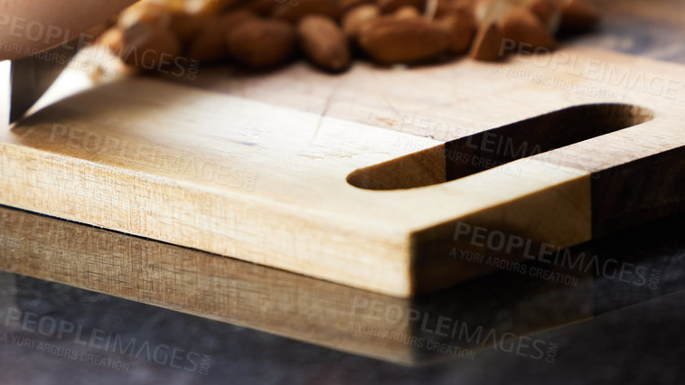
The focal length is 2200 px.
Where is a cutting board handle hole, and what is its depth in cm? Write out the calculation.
Position in the image: (498, 145)
Edges: (354, 184), (653, 112)
Apparent size = sqrt((653 - 354)^2 + (184 - 112)^2) = 308 px
True size: about 7.5 cm
Distance from the camera = focal length * true size / apparent size = 2200 * 7.5 / 308 = 53.6 cm
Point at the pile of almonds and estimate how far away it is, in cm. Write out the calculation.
Position in the image: (342, 12)
Edges: (99, 39), (589, 7)
Apparent size = sqrt((589 - 99)^2 + (39 - 7)^2) = 491 px
True size: about 13.5 cm
Distance from the camera = focal length * true size / apparent size = 2200 * 13.5 / 491 = 60.5 cm
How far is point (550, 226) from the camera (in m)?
0.487
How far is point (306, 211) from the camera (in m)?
0.481
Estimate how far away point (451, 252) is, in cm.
47.4
